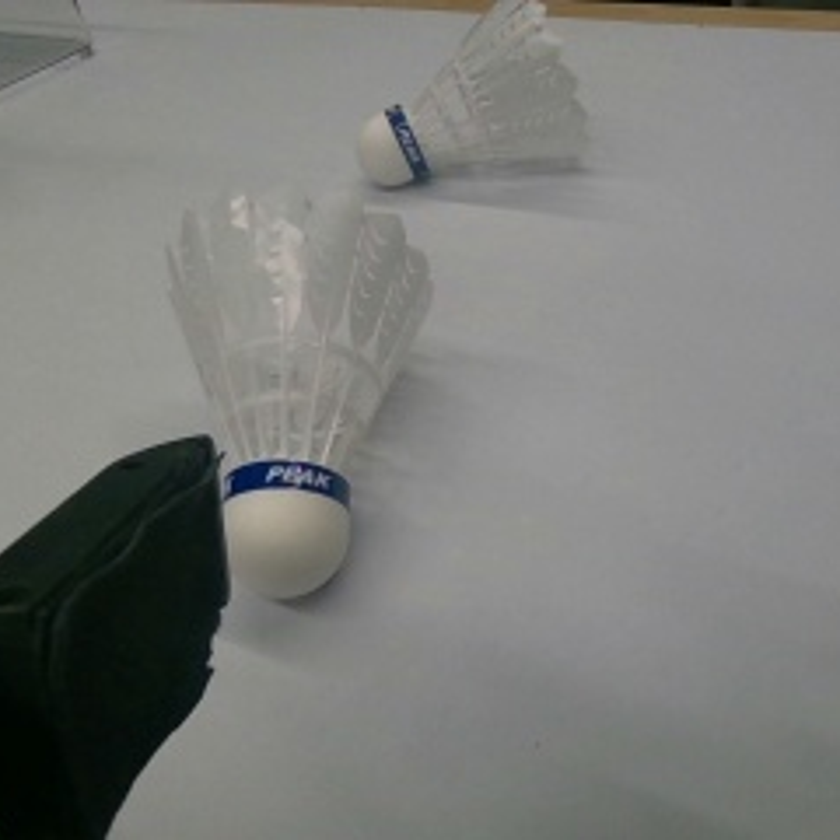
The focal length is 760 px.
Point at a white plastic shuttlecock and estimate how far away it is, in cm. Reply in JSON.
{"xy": [302, 288], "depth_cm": 15.7}
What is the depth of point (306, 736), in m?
0.137
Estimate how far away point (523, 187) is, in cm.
27.9
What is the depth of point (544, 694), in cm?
13.9
